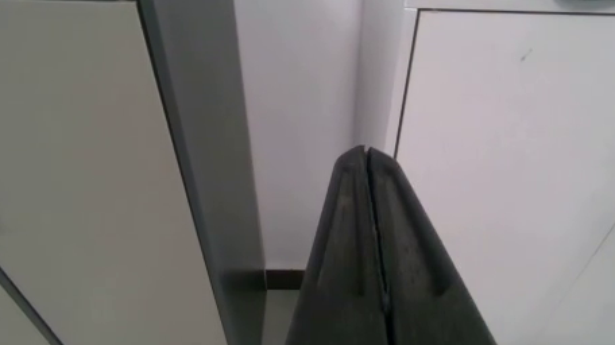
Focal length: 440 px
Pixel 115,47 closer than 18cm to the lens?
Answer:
no
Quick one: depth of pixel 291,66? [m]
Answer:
about 0.629m
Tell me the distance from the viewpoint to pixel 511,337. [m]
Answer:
about 0.604m
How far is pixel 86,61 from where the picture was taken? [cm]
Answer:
about 34.6cm
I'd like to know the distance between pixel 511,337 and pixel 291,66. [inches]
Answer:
about 19.5in
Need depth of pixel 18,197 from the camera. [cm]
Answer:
about 44.2cm
